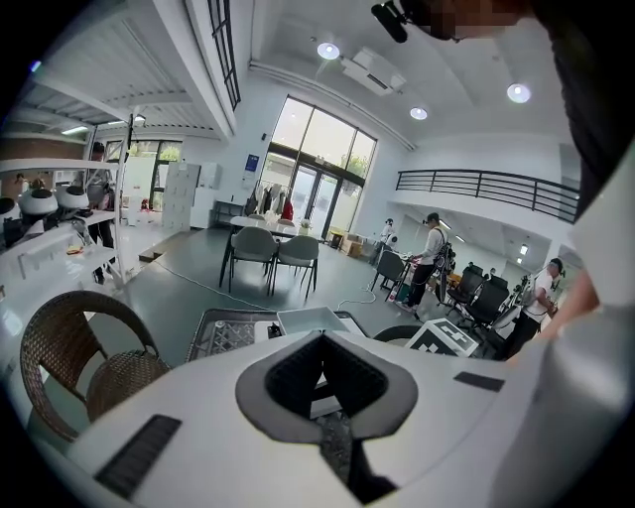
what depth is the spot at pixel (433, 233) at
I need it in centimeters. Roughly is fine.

Measured from the camera, the spot at pixel (433, 233) is 223 cm away.

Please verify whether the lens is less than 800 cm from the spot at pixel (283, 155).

yep

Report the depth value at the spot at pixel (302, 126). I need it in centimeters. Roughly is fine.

From the viewpoint of this photo, the spot at pixel (302, 126) is 371 cm away.

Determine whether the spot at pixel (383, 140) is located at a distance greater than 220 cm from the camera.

yep

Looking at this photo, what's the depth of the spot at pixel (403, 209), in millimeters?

From the viewpoint of this photo, the spot at pixel (403, 209) is 5438 mm away.

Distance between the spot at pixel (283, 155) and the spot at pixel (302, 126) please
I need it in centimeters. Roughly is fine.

A straight line from the spot at pixel (283, 155) to the spot at pixel (302, 126) would be 112 cm long.

